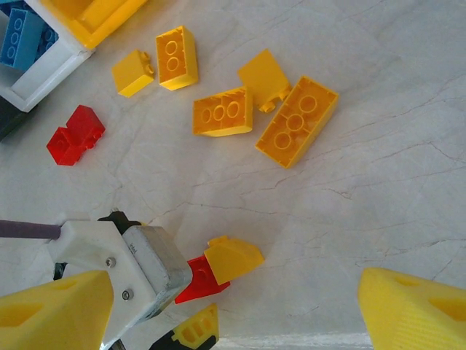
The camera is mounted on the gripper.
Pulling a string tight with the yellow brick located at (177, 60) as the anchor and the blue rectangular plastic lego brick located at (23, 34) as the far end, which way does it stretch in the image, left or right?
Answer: Left.
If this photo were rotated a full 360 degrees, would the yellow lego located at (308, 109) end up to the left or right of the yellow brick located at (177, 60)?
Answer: Right.
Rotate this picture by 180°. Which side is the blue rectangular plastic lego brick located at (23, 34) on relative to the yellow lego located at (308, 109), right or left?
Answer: Right.
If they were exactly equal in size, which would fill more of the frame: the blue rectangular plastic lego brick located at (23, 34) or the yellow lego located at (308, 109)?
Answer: The yellow lego.
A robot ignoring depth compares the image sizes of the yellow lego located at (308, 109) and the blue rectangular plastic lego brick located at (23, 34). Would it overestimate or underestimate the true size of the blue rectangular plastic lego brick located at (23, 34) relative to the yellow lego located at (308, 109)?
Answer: Underestimate.
